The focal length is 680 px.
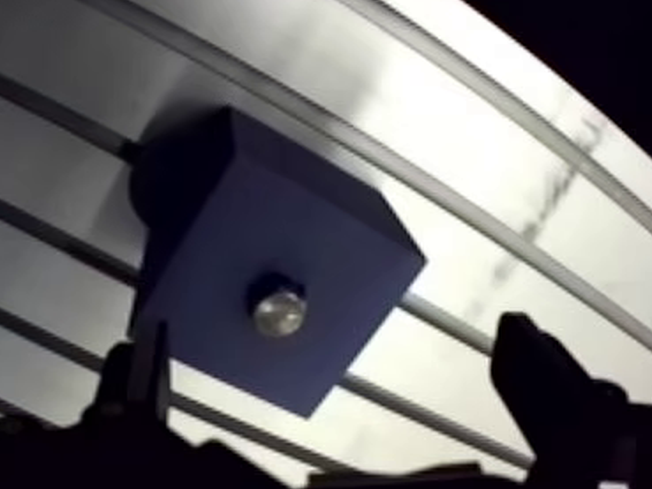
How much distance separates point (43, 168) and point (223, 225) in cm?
10.2

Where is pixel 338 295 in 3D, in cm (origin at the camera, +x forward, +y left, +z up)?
(22.5, -0.4, -1.7)

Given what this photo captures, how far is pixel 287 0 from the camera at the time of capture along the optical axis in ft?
0.82

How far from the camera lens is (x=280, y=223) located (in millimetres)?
212

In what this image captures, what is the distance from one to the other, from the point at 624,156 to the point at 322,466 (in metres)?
0.22

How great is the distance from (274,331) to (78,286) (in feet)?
0.37

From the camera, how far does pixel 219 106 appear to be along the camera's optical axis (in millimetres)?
263

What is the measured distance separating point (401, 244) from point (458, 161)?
7.9 centimetres

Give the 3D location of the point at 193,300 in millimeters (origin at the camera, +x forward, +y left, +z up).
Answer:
(218, 43, -18)

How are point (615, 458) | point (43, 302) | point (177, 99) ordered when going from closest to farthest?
point (615, 458) → point (177, 99) → point (43, 302)

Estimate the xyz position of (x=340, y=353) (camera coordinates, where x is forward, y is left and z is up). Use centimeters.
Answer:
(23.5, -0.5, -3.8)

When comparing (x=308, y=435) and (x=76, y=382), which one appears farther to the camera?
(x=308, y=435)

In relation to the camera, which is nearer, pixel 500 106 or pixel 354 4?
pixel 354 4

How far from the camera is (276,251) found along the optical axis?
0.707ft

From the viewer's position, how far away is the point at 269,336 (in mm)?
225

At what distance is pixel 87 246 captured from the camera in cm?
28.5

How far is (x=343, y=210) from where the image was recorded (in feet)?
0.71

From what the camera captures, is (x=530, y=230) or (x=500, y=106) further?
(x=530, y=230)

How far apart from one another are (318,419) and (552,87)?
0.19 meters

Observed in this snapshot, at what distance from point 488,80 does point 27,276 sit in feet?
0.72

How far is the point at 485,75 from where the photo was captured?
277mm

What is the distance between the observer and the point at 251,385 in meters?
0.23

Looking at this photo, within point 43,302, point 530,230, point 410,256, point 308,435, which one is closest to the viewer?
point 410,256
